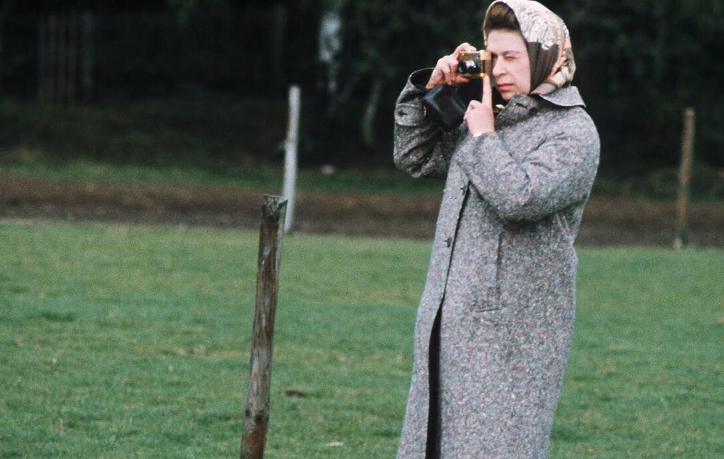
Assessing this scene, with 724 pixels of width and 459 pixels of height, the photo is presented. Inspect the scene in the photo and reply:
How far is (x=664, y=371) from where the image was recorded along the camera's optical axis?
70.3 ft

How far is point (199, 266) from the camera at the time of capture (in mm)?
30228

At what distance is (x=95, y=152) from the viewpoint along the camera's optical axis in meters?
53.9

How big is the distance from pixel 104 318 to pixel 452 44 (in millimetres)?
33962

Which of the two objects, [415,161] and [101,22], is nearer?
[415,161]

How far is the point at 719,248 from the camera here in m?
39.9

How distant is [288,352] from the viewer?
21.5m

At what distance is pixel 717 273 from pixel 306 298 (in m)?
8.36

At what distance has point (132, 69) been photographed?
6386 cm

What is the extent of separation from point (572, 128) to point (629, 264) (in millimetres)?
26093

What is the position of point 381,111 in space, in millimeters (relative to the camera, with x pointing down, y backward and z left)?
(-2790, -65528, -463)

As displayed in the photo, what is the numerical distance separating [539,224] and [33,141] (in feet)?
151

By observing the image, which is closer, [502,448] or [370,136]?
[502,448]

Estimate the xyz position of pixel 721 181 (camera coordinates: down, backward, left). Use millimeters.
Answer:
(-977, -55848, -7273)

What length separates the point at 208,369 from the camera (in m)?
19.7

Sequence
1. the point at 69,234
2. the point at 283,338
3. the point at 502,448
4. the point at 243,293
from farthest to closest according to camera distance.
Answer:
1. the point at 69,234
2. the point at 243,293
3. the point at 283,338
4. the point at 502,448

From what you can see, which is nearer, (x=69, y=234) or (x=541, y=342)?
(x=541, y=342)

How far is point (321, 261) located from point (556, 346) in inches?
929

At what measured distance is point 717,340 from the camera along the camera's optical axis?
24.5m

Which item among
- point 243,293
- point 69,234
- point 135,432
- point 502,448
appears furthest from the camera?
point 69,234

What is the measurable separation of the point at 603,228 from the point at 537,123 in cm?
3516

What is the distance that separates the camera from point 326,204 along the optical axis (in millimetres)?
46843

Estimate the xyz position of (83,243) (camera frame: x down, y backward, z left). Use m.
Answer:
(0.16, -32.62, 3.29)
